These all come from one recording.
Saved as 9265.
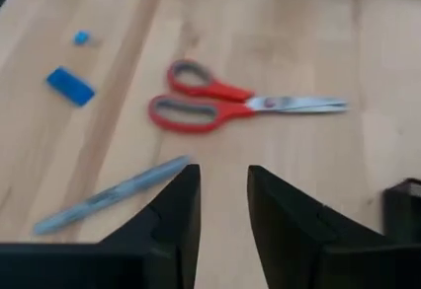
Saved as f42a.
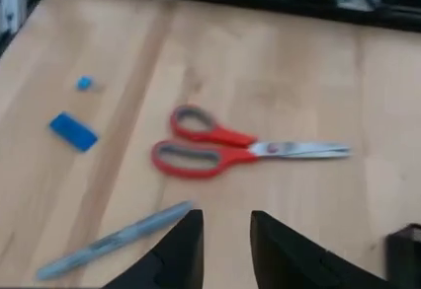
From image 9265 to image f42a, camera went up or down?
up
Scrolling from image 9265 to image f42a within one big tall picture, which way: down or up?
up
